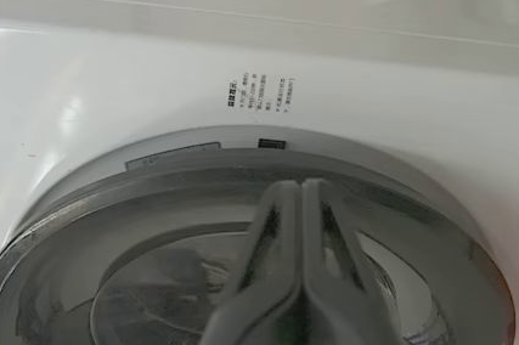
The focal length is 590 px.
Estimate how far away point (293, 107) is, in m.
0.422
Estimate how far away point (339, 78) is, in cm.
41.1
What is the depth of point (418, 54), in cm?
41.8
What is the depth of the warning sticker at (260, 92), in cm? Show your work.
Actual size ≈ 4.7 cm
Edges: (227, 89), (294, 95)
Apparent size = √((294 − 227)² + (95 − 89)²) = 67 px
Depth = focal length × actual size / apparent size = 590 × 4.7 / 67 = 41.4 cm
